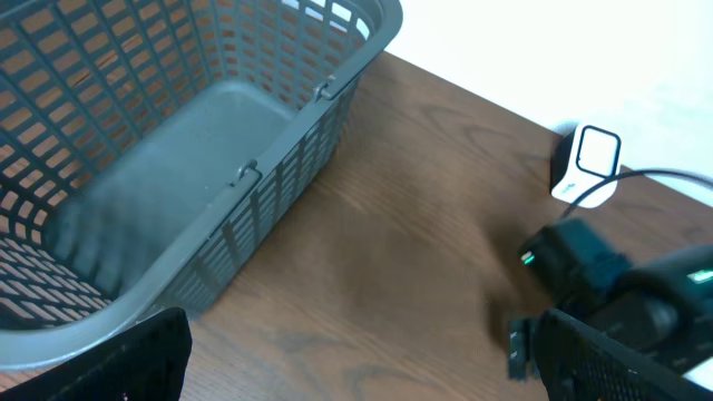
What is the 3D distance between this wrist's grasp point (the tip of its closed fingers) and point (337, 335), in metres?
0.405

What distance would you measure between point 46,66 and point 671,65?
0.794 m

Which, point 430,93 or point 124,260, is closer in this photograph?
point 124,260

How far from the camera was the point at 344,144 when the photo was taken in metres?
0.610

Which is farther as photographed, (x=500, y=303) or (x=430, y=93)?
(x=430, y=93)

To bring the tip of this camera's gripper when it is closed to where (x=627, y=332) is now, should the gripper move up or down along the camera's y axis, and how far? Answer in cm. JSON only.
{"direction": "down", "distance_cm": 5.8}

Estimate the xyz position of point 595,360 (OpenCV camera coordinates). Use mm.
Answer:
(46, 31, 70)

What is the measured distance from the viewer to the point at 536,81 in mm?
644

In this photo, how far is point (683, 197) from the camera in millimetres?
686

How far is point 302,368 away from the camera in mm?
448

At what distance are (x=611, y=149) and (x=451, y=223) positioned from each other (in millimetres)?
297

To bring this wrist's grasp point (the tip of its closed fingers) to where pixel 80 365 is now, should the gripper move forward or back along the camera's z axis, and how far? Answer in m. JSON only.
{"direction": "back", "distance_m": 0.031}

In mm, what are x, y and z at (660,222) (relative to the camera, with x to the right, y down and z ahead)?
(546, 39, 650)

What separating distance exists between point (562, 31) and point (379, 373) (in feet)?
1.886

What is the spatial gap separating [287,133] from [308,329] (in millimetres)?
292

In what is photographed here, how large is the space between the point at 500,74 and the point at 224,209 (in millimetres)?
601

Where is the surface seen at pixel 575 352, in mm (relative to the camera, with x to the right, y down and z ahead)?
(46, 32, 76)

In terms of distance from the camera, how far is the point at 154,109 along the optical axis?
503 millimetres

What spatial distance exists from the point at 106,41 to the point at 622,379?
20.13 inches

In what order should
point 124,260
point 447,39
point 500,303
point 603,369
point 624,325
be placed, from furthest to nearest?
1. point 447,39
2. point 500,303
3. point 124,260
4. point 624,325
5. point 603,369

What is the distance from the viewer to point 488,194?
0.614 meters

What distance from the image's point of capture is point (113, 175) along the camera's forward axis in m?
0.488

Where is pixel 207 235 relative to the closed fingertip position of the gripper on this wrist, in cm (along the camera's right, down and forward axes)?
(-9.4, -1.2, 13.0)

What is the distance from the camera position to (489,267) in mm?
554

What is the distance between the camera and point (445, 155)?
0.634 metres

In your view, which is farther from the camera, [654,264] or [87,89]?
[87,89]

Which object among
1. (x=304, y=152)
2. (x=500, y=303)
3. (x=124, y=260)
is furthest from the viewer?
(x=500, y=303)
